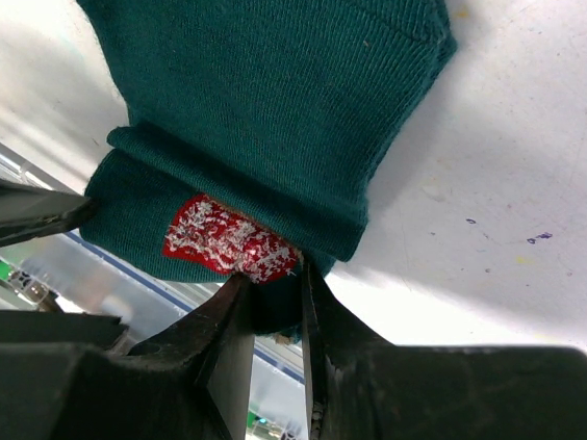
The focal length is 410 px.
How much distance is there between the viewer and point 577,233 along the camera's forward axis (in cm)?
9.1

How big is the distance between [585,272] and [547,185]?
31 mm

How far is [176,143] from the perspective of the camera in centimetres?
12.7

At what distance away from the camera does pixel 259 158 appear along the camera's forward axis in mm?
115

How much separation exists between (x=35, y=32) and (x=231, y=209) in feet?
0.277

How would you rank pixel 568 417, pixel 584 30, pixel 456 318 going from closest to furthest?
pixel 568 417
pixel 584 30
pixel 456 318

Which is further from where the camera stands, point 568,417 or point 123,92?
point 123,92

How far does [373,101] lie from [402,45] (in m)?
0.014

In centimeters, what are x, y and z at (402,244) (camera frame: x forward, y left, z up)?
(12.6, -3.4, -0.8)

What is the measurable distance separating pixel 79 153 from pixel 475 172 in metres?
0.172

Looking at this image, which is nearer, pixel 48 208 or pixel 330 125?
pixel 330 125

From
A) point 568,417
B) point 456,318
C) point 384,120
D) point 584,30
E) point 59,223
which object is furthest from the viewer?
point 456,318

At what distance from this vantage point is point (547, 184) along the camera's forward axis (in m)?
0.085

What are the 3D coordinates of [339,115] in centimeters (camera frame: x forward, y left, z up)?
(8.9, -1.0, 2.3)

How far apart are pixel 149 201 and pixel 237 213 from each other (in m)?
0.030

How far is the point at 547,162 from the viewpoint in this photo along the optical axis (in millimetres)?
81

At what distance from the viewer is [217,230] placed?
0.413ft

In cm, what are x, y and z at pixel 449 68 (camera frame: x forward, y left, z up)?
(7.5, -2.9, 2.8)

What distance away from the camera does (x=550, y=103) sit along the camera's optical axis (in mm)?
71

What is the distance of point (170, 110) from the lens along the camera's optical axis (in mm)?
118

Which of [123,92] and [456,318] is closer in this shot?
[123,92]

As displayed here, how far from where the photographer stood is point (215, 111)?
0.109m
